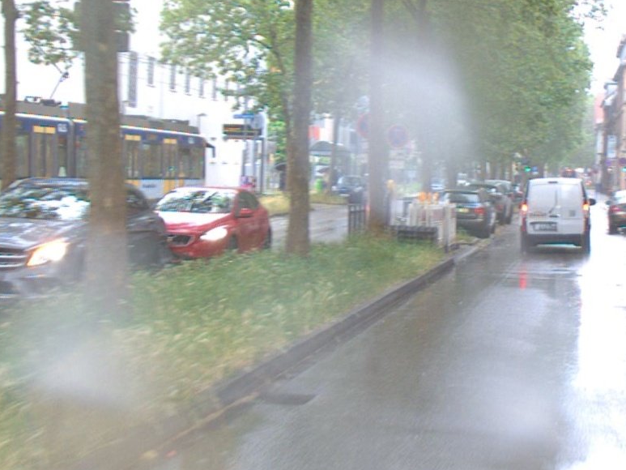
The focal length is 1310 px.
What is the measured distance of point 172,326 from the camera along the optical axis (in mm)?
10899

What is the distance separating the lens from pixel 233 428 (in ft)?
34.4

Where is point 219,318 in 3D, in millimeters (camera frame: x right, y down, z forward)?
(-821, 700, 11756)

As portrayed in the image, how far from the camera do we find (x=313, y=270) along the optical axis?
17022mm

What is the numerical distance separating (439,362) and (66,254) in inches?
202

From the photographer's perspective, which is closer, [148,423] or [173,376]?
[148,423]

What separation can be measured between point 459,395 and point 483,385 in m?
0.58

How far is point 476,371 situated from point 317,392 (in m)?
1.68

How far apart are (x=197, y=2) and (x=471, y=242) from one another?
22.1m

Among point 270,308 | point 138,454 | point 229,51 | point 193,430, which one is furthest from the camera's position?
point 229,51

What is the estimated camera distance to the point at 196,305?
13.4 m

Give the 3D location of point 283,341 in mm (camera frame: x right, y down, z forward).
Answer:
(-262, 922, 12053)

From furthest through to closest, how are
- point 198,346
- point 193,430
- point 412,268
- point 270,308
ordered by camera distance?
point 412,268 → point 270,308 → point 198,346 → point 193,430

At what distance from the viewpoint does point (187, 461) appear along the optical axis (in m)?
8.27

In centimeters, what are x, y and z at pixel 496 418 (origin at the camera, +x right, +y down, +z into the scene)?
(126, 120, 893)

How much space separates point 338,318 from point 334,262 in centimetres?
483

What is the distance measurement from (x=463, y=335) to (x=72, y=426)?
778cm

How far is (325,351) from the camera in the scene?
42.7 ft

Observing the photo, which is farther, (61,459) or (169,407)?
(169,407)

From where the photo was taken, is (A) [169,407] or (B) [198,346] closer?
(A) [169,407]

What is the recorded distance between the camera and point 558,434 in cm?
840

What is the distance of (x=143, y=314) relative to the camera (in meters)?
11.5

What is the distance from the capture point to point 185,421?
8565mm
